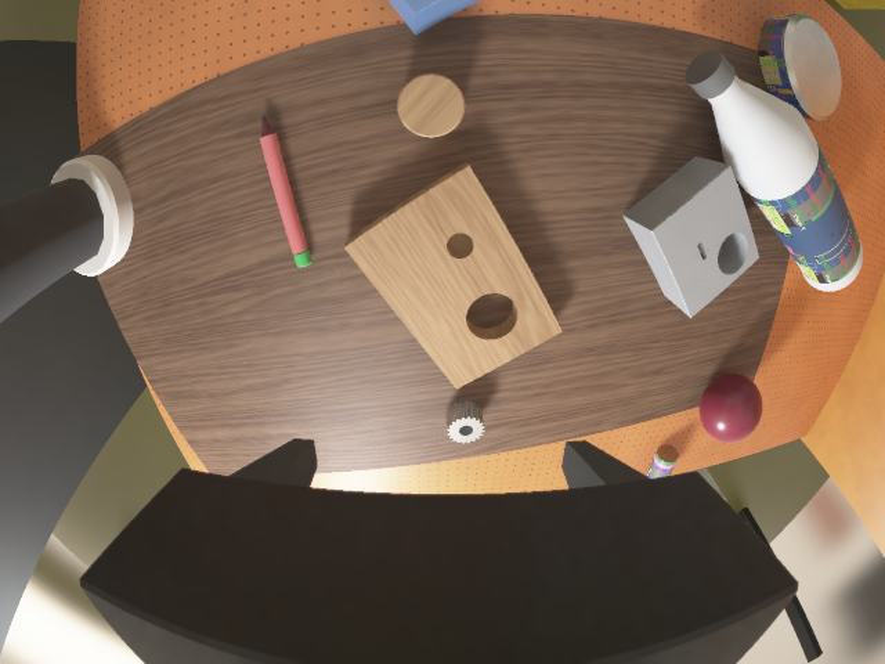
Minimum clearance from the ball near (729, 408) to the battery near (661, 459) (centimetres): 4.7
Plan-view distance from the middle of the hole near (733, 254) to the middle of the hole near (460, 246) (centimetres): 18.5
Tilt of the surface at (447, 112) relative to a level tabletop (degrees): 0
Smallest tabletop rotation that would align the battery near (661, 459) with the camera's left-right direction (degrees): 85
